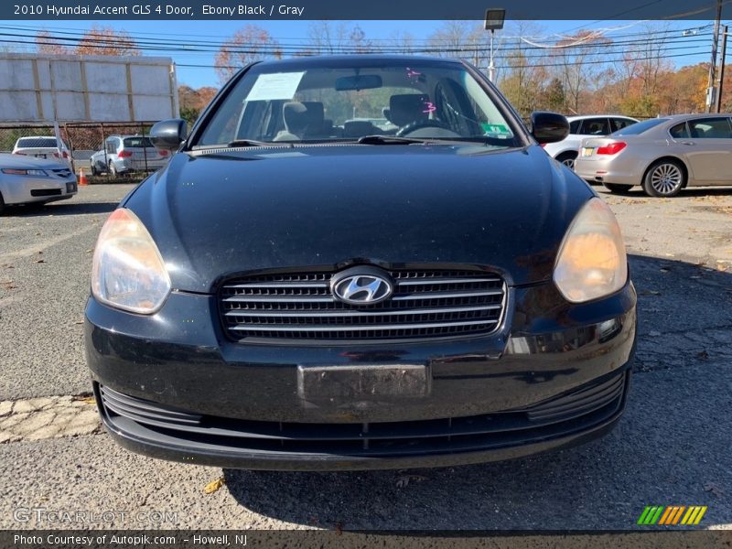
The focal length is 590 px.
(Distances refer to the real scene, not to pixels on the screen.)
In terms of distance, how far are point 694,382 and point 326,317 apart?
2192 millimetres

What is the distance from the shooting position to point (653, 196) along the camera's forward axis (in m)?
10.6

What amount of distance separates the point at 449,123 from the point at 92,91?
80.0 ft

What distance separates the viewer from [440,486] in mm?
2154

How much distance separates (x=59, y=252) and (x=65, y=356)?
357 cm

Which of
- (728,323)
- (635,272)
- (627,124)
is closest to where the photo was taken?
(728,323)

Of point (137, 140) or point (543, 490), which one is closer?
point (543, 490)

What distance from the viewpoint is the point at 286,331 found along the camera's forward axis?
1.71m

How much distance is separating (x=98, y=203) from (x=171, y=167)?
35.2ft

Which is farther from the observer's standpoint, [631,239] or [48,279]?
[631,239]

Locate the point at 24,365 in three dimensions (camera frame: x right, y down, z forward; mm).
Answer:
(-1883, 502, 3254)

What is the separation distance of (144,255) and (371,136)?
1313 millimetres

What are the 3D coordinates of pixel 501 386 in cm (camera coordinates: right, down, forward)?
(39, 32, 170)

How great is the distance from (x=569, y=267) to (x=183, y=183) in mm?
1395

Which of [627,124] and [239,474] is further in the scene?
[627,124]

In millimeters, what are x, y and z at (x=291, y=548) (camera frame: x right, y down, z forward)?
(-232, 853, 1838)

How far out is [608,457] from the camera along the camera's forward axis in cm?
231

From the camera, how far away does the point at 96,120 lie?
24.1 m

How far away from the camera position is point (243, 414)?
5.64 feet

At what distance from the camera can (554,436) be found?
178 centimetres

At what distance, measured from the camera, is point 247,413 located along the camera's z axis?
1.71 meters

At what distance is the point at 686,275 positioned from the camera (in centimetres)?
498

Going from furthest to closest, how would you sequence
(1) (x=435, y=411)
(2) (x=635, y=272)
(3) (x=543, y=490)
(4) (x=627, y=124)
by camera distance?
1. (4) (x=627, y=124)
2. (2) (x=635, y=272)
3. (3) (x=543, y=490)
4. (1) (x=435, y=411)
